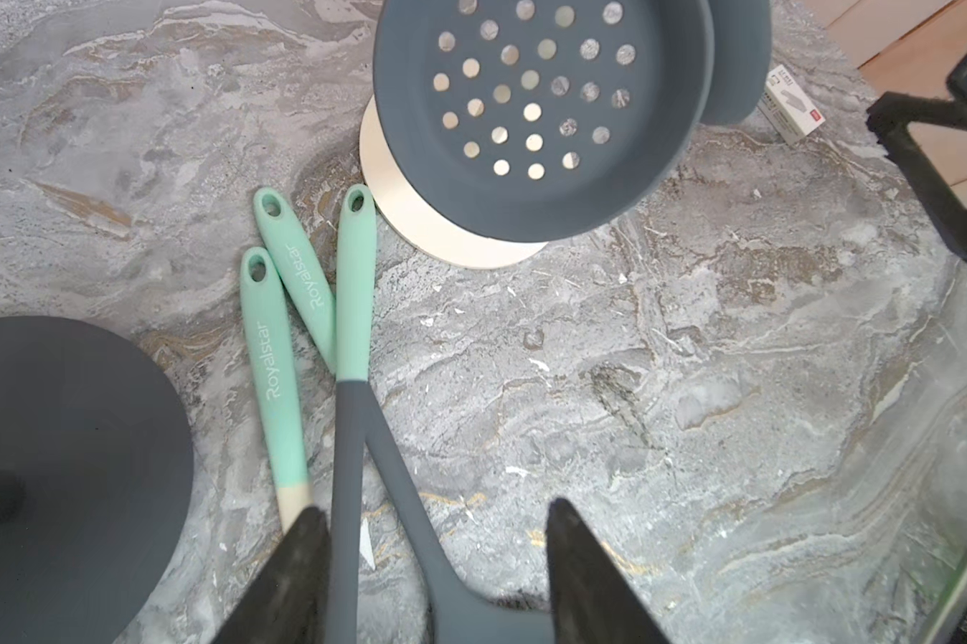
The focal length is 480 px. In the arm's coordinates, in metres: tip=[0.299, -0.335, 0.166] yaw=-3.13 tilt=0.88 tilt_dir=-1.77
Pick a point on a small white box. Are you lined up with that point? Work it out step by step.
Small white box: at (788, 107)
Where the gripper would land if lowered vertically: (364, 486)
Offset right in the picture ≈ 0.309 m
Offset up in the picture ≈ 0.244 m
Picture right, in the arm's axes = (cos(yaw), sin(yaw)) = (cos(-3.13), sin(-3.13)) = (-1.000, -0.012)
Picture up, in the arm's axes = (-sin(yaw), cos(yaw)) = (0.012, -1.000)
Move = offset right × picture right + offset up × picture up = 0.309 × (-1.000, -0.012) + 0.244 × (0.012, -1.000) = (-0.306, -0.248) m
Goal = tip + move = (0.299, -0.335) + (-0.306, -0.248) = (-0.007, -0.583) m
Length of the move = √((-0.306)² + (-0.248)²) = 0.394 m
Lined up (within 0.02 m)? 0.394 ≥ 0.02, so no
